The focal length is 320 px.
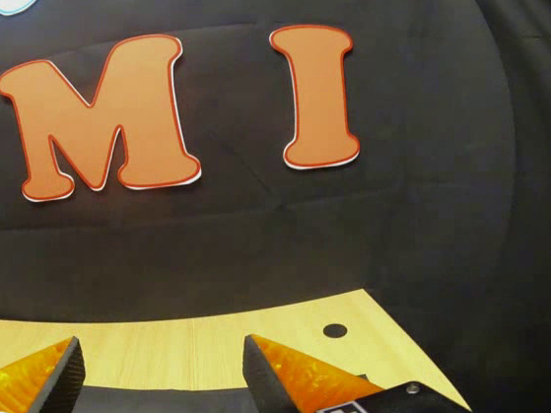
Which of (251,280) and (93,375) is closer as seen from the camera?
(93,375)

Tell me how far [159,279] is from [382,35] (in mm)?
791

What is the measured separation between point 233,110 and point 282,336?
1.777 ft

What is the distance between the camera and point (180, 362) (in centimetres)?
56.8

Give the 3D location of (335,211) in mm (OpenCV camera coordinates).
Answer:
(135, 12, 691)

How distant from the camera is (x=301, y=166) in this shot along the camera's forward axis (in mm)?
621

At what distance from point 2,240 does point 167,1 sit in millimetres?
676

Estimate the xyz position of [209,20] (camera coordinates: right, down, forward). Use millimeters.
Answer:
(-87, -388, 483)

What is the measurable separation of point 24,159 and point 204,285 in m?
0.491

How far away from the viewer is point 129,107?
1.606 feet

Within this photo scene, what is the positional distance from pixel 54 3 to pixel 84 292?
0.723 m

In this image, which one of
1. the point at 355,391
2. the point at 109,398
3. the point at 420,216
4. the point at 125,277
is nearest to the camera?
the point at 355,391

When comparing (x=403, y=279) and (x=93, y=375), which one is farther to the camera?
(x=403, y=279)

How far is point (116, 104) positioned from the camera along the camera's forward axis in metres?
0.480

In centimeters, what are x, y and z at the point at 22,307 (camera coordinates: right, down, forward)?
(-59.8, 30.1, 55.7)

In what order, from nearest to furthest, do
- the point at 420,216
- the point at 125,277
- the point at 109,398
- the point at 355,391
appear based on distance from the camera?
the point at 355,391
the point at 109,398
the point at 125,277
the point at 420,216

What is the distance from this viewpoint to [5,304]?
0.542m

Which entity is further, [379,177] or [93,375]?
[379,177]

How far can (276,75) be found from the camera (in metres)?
0.550

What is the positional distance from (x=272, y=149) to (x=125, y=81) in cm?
30.7

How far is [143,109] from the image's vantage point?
0.499m

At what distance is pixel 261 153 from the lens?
1.945ft

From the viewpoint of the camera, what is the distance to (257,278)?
0.701 m
